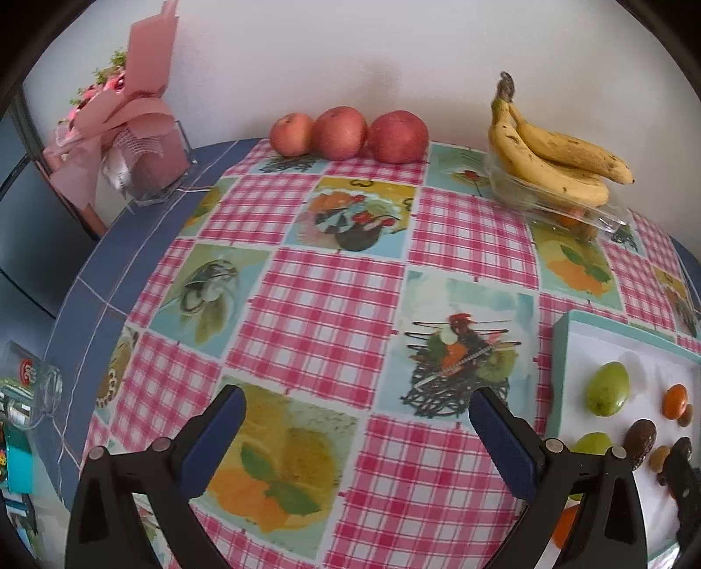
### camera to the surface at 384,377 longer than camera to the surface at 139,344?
No.

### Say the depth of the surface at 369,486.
0.144 meters.

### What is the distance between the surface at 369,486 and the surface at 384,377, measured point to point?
0.076 meters.

